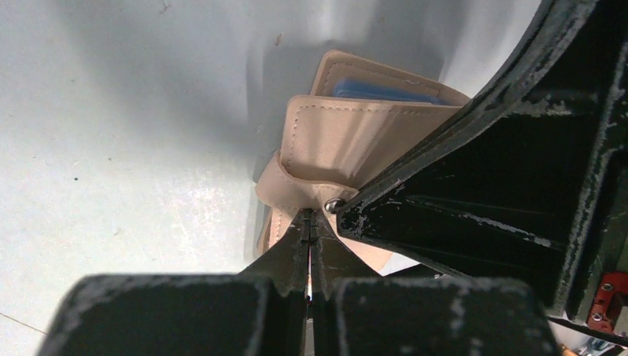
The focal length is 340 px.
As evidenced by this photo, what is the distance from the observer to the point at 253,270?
0.08 m

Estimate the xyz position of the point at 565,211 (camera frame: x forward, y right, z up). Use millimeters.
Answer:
(94, 71, -9)

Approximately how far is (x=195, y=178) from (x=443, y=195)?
9.3 cm

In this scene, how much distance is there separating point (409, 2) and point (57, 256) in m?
0.17

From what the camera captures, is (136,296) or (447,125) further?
(447,125)

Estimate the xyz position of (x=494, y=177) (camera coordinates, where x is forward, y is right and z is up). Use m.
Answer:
(0.104, 0.056, 0.000)

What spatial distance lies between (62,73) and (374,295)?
0.361 ft

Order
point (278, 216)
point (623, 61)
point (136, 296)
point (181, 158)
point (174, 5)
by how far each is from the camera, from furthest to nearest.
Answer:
point (278, 216) > point (181, 158) > point (174, 5) > point (623, 61) > point (136, 296)

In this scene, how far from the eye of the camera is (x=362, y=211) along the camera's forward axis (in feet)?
0.43

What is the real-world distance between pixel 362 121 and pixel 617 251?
0.269 feet

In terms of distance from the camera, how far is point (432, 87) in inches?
5.84

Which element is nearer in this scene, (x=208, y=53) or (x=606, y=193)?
(x=606, y=193)

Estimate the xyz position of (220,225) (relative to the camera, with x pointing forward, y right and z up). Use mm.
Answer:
(152, -42, -21)

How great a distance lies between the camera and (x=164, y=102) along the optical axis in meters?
0.11

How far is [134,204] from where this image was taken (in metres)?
0.13

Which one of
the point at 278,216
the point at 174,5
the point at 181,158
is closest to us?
the point at 174,5

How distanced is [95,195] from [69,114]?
0.03 m

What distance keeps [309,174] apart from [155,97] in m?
0.06

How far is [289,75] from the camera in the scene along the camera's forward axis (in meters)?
0.12

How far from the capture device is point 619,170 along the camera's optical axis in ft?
0.26

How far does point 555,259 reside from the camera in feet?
0.32

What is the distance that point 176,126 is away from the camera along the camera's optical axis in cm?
11.9

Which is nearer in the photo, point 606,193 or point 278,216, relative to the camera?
point 606,193
